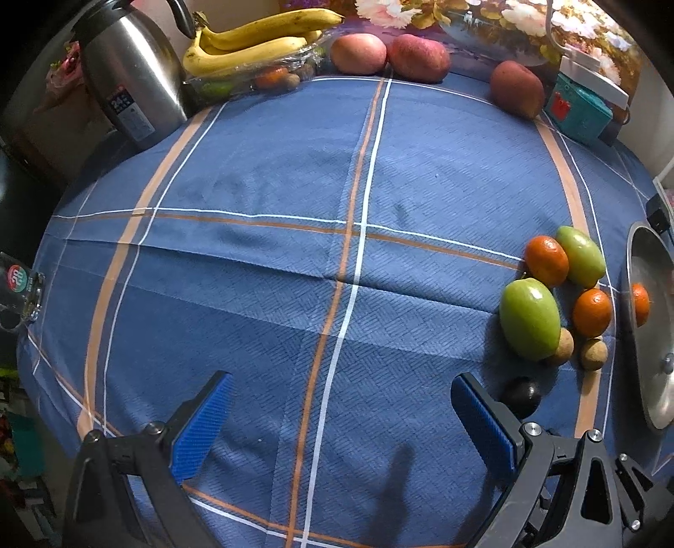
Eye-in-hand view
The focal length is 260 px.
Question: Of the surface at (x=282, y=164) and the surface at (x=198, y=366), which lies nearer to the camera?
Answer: The surface at (x=198, y=366).

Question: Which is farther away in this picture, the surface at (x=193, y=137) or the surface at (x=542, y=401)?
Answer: The surface at (x=193, y=137).

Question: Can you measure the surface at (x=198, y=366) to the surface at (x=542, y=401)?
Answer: 23.4 cm.

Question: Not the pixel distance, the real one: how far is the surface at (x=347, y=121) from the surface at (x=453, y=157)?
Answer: 10.5 cm.

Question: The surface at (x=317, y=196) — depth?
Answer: 18.1 cm.

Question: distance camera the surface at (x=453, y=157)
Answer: 18.4 cm.

